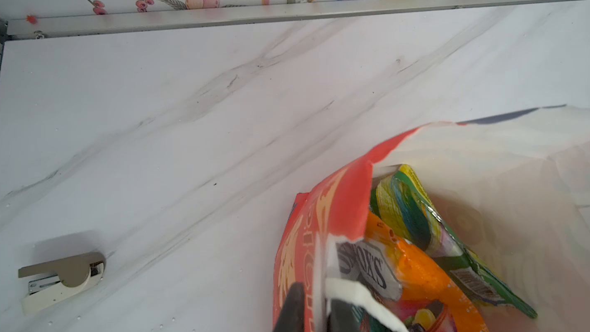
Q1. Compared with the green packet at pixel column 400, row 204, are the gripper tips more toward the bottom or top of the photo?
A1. bottom

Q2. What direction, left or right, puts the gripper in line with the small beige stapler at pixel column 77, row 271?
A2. left

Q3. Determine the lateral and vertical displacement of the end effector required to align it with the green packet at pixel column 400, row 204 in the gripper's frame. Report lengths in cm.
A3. 6 cm to the right, 4 cm down

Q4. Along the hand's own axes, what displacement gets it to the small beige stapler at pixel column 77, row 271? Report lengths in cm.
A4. 22 cm to the left, 13 cm down, 12 cm forward

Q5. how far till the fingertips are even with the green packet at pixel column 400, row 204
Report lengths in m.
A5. about 0.10 m

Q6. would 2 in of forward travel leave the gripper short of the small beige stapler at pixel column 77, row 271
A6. yes

